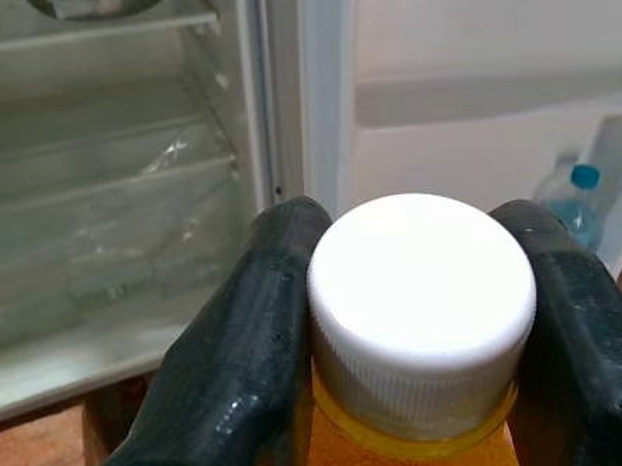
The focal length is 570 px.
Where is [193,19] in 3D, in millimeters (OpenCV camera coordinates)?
(-122, -222, 582)

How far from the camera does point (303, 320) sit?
6.9 centimetres

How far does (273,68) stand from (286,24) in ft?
0.17

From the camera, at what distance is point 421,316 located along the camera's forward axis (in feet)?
0.21

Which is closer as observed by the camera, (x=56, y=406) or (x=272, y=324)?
(x=272, y=324)

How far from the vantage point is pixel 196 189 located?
0.72 metres

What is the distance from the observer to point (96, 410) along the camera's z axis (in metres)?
0.80

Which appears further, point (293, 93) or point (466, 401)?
point (293, 93)

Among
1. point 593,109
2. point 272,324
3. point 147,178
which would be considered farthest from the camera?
point 147,178

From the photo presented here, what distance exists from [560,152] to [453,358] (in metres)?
0.64

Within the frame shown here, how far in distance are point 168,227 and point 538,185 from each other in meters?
0.47

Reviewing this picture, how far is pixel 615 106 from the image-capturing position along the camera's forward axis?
0.50m

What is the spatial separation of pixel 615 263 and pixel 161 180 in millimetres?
553

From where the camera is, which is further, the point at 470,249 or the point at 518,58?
the point at 518,58

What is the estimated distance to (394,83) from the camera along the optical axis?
512mm

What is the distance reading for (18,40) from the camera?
1.772 ft

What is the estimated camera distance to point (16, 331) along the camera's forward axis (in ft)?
2.54

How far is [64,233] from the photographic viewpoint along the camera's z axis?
697 millimetres

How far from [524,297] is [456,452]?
2.3 centimetres

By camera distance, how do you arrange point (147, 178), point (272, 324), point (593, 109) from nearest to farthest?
point (272, 324) < point (593, 109) < point (147, 178)

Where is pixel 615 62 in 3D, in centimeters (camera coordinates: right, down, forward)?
(30.5, -17.0, 53.0)

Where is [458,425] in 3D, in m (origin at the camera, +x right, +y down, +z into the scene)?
(0.018, 0.024, 0.071)

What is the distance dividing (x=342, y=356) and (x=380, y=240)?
16 millimetres
